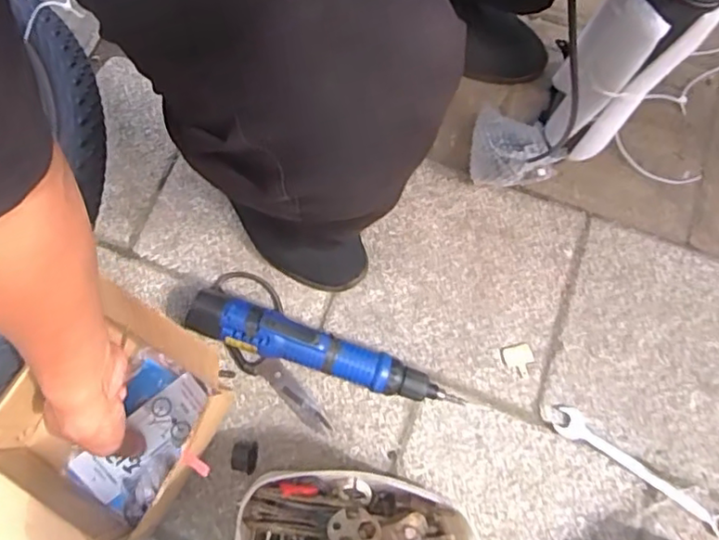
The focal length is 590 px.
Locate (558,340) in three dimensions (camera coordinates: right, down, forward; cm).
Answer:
(22.1, 7.3, 69.6)

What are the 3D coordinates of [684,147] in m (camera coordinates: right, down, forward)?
(0.402, -0.158, 0.753)

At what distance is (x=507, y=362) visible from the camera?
687mm

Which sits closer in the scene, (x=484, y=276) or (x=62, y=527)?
(x=62, y=527)

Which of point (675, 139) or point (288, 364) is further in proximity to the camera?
point (675, 139)

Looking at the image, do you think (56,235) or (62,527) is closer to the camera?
(56,235)

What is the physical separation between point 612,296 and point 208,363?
0.458 metres

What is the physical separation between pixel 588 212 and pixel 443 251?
181 mm

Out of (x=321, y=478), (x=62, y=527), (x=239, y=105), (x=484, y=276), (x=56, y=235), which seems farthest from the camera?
(x=484, y=276)

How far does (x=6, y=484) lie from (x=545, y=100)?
72.4 centimetres

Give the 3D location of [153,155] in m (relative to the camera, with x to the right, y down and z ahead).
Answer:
(-0.270, -0.152, 0.744)

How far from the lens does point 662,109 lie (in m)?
0.763

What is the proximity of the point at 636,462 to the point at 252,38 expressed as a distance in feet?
2.000

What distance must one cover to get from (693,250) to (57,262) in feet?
2.217

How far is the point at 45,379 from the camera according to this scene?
0.469 metres

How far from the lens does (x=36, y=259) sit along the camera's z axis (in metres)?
0.354

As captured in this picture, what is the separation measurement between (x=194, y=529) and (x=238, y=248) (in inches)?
11.89

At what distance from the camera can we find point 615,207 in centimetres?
72.9

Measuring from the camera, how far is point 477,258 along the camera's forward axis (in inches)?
28.10

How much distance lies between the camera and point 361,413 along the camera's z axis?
675mm

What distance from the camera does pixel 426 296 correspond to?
0.704m

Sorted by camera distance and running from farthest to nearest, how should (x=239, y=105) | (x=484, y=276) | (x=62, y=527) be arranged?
(x=484, y=276)
(x=62, y=527)
(x=239, y=105)

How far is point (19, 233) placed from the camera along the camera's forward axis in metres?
0.337
